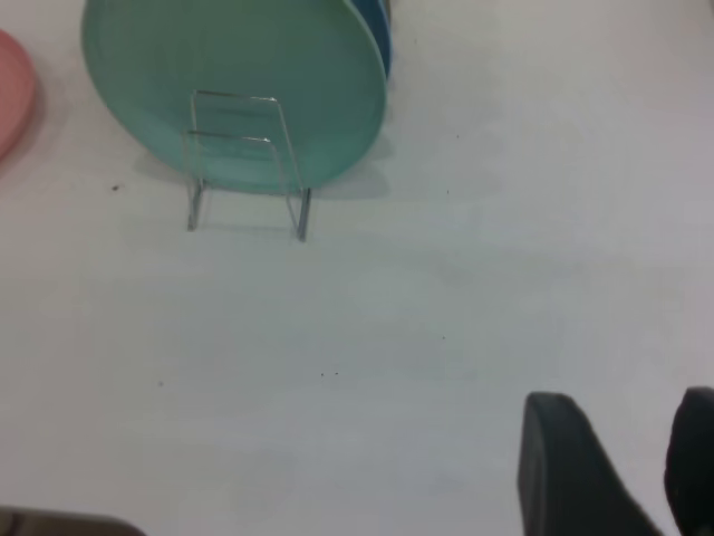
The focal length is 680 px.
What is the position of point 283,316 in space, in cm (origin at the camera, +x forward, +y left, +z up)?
(47.3, 4.7, -3.0)

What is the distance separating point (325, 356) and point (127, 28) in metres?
0.248

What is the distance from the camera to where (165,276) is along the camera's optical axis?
1.602 ft

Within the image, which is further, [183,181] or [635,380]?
[183,181]

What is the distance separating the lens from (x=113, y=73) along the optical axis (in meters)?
0.462

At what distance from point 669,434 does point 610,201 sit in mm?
185

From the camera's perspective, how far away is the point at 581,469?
0.097 meters

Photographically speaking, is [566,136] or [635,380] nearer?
[635,380]

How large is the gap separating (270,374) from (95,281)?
14.6 cm

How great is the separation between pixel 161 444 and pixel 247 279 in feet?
0.419

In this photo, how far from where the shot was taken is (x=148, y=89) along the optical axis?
0.475 metres

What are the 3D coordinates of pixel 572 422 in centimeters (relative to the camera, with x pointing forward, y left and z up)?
(11.0, -3.6, -2.4)

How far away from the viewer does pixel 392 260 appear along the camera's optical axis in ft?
1.635

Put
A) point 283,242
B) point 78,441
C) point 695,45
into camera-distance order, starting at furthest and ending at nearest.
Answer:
point 695,45, point 283,242, point 78,441

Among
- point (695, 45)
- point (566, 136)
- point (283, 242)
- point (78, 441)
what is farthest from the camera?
point (695, 45)

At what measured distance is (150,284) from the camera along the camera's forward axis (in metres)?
0.485

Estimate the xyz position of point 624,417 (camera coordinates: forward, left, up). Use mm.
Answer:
(438, -175, -92)

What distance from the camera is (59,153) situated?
21.51 inches

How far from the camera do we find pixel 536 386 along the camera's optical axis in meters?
0.448

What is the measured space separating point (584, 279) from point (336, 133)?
20.6cm

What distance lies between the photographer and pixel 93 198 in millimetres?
524

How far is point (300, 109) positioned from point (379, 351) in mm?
174

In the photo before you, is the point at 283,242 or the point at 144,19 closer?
the point at 144,19
